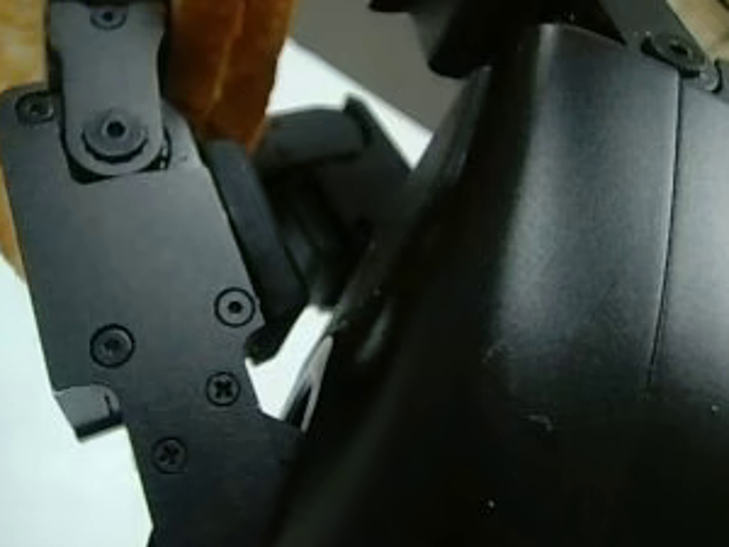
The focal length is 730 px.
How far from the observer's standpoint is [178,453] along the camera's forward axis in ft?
0.223

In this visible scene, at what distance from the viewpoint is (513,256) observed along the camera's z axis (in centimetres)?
6.3

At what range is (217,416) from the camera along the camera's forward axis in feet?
0.228

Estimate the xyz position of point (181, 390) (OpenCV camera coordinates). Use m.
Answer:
(-0.017, 0.011, 0.070)

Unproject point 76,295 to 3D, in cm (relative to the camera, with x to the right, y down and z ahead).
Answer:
(-2.8, 0.2, 7.0)

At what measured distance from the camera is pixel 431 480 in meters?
0.058

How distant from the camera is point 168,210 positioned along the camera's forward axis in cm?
7.3

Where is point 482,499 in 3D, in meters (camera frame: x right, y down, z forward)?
(0.009, 0.017, 0.057)

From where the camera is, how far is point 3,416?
25.1 centimetres

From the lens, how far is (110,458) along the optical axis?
270 millimetres

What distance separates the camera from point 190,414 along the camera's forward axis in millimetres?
69

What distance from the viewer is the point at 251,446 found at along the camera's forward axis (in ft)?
0.228
